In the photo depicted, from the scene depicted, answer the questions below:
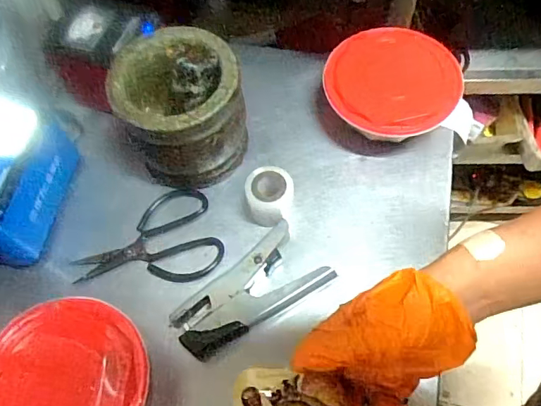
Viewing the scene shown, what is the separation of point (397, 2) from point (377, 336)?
0.697 metres

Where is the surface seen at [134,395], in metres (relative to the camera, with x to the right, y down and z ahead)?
(-0.126, 0.178, 0.449)

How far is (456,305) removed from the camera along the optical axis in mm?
315

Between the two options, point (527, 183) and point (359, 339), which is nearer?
point (359, 339)

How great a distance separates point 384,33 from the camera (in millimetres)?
630

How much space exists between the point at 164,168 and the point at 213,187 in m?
0.067

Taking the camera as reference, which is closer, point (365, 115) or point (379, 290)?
point (379, 290)

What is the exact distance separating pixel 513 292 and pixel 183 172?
380 mm

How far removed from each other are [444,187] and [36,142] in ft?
1.590

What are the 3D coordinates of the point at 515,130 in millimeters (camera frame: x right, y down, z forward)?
(538, -160, 1062)

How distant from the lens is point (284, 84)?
0.673 meters

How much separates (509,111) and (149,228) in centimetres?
83.7

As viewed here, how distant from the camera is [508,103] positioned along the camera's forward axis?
1040 millimetres

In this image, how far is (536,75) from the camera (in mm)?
892

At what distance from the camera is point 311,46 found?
94.6 cm

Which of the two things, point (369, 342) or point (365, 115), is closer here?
point (369, 342)

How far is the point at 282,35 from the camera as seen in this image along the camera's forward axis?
3.025ft

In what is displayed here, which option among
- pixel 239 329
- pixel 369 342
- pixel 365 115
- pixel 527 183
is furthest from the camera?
pixel 527 183

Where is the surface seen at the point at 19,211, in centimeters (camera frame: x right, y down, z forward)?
(-27.8, 1.0, 53.6)

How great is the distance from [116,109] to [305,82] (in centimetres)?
27.5

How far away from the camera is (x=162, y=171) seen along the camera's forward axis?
583 millimetres

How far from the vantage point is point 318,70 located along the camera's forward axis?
0.677 meters

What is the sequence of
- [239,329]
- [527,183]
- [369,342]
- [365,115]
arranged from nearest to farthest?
[369,342], [239,329], [365,115], [527,183]
